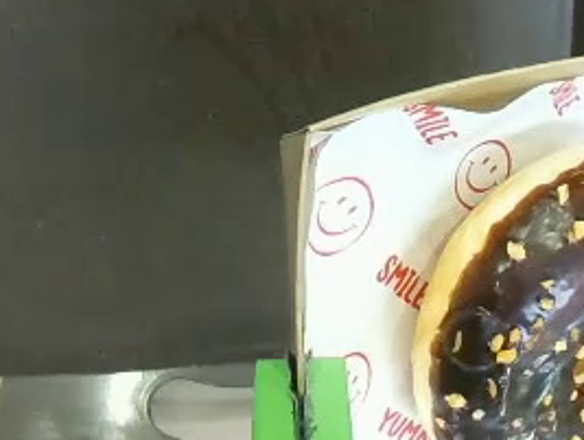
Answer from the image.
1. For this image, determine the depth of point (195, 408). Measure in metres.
0.321
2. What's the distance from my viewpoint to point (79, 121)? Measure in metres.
0.267
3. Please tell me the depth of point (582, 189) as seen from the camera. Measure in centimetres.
15.8
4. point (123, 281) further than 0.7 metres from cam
no
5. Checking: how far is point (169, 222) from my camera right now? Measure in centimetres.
28.9
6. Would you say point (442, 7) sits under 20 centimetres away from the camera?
no
